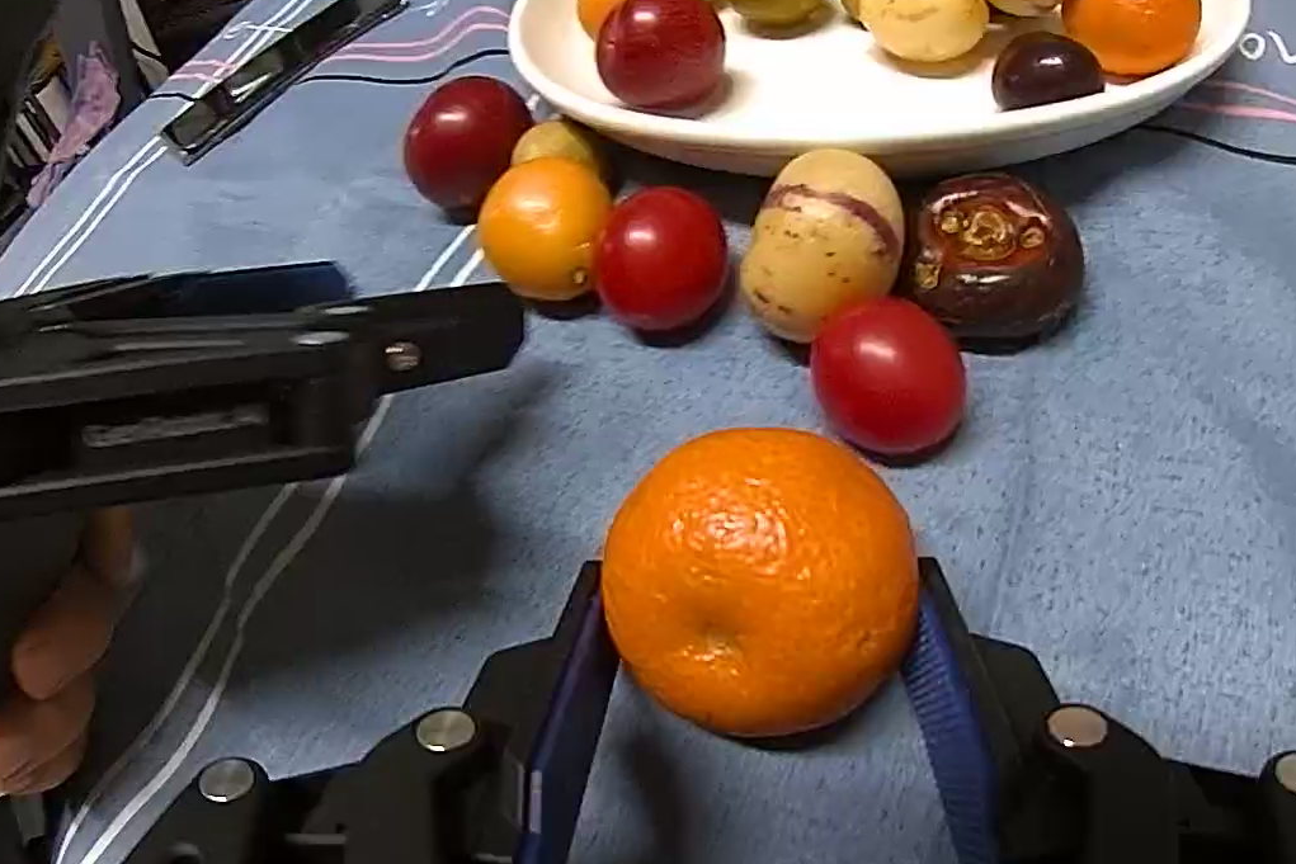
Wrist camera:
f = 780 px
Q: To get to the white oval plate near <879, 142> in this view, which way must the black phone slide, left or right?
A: Right.
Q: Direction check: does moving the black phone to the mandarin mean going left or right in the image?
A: Right.
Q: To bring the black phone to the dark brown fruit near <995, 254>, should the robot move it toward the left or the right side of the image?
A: Right.
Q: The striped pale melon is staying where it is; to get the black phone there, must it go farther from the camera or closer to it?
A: Closer.
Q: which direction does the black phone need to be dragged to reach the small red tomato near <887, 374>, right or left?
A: Right.
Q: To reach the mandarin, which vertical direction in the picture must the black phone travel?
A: Down.
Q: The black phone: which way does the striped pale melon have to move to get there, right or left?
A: Left.
